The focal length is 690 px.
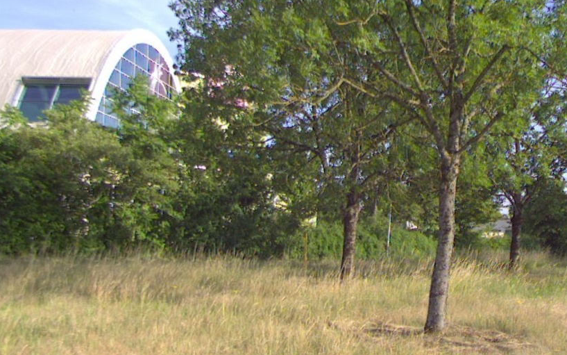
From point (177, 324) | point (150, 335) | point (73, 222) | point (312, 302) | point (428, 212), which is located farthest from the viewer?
point (428, 212)

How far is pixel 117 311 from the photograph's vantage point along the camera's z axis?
12155 millimetres

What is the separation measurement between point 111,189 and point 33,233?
4140 millimetres

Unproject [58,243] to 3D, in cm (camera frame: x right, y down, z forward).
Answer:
(-864, 255, 2789)

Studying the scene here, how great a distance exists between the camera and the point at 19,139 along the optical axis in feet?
87.7

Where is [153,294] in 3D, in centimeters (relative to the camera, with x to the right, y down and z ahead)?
(-250, 221, 1365)

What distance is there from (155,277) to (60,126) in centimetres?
1479

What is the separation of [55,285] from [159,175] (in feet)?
47.5

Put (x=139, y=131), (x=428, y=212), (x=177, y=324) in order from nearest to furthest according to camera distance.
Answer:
1. (x=177, y=324)
2. (x=139, y=131)
3. (x=428, y=212)

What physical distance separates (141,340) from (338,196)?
1044cm

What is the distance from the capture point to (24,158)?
26735mm

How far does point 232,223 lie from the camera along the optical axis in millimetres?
32933

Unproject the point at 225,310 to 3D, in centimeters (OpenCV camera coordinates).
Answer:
(-93, 210, 1130)

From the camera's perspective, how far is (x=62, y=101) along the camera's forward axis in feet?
104

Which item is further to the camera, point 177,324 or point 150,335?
point 177,324

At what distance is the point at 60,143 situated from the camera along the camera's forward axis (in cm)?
2688

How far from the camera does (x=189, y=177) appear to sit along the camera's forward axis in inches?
1291

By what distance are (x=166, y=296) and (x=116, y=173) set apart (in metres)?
16.7

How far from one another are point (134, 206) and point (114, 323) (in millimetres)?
19850

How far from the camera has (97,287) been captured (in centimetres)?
1325

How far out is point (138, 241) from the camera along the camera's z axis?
30.8 m

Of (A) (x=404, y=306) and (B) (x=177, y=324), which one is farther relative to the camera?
(A) (x=404, y=306)

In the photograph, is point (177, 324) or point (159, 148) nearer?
point (177, 324)
